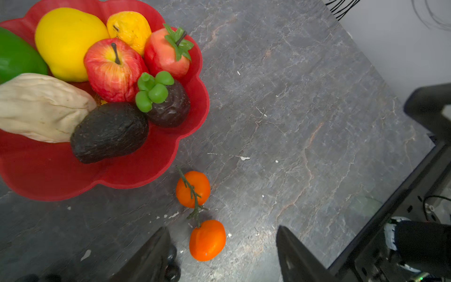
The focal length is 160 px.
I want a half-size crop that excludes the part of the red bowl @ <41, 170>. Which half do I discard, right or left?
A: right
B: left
B

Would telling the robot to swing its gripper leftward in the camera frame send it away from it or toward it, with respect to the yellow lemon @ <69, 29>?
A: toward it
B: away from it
A

